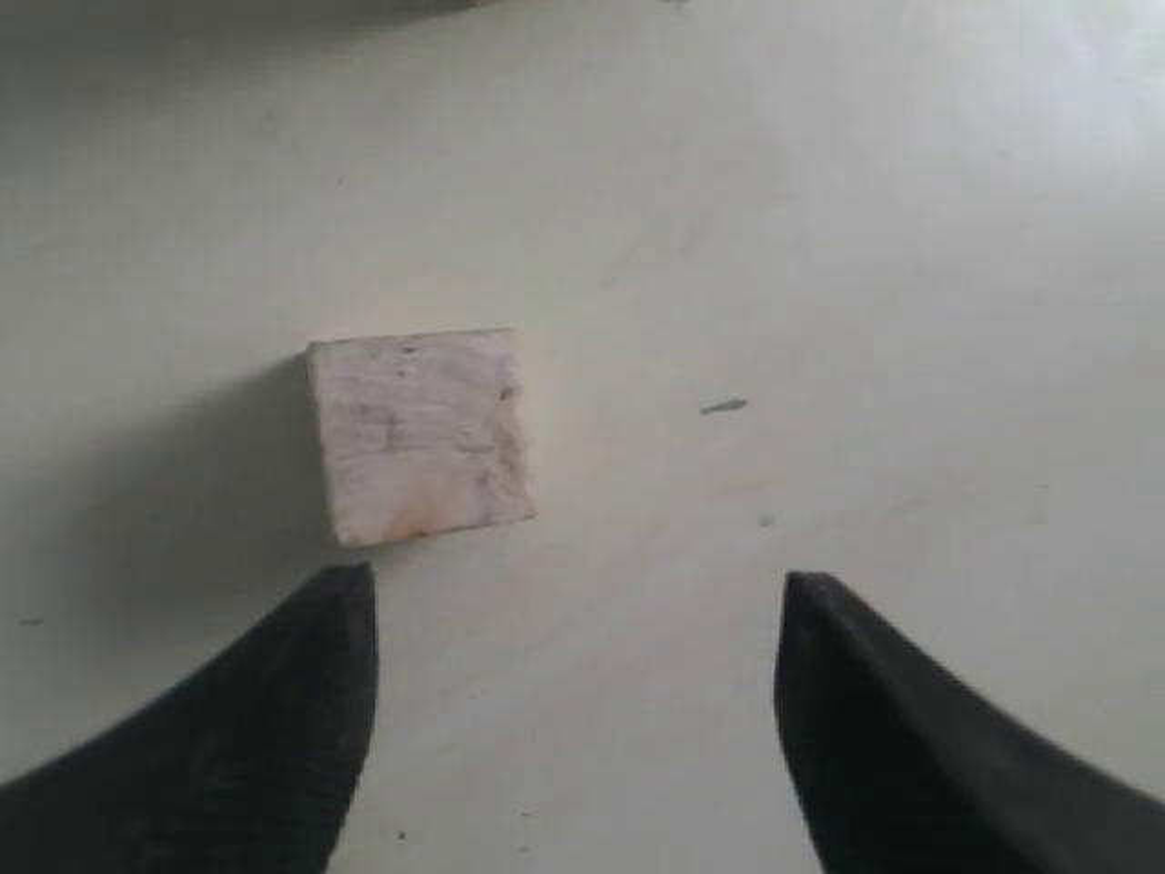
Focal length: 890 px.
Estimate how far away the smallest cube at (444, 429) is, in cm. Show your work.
Physical size ≈ 3.7 cm
Endpoints: (321, 447), (520, 419)
Size in the image = √((520 - 321)² + (447 - 419)²) = 201 px
Depth = focal length × physical size / size in the image = 890 × 3.7 / 201 = 16.4 cm
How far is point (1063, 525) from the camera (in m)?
0.27
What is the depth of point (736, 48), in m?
0.23
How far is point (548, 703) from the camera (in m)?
0.22
